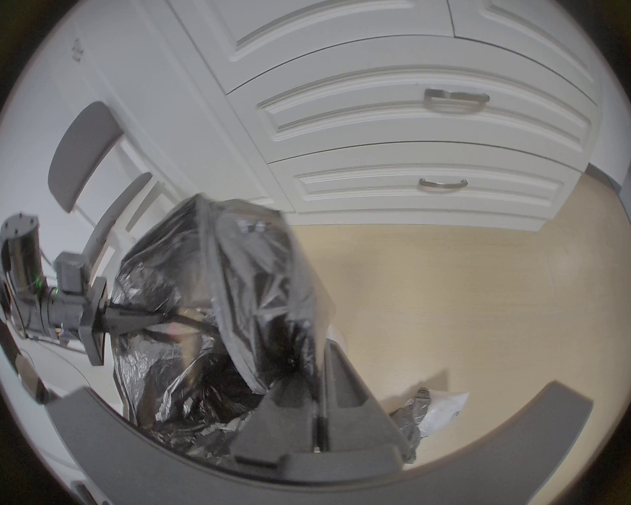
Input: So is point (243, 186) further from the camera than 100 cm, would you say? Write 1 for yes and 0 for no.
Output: 0
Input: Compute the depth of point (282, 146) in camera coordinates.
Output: Somewhere near 33.3 cm.
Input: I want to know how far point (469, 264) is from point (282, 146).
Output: Somewhere around 53.9 cm.
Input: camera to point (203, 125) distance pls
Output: It's about 29.9 cm away.
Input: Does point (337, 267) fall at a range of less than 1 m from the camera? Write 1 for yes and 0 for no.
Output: 1
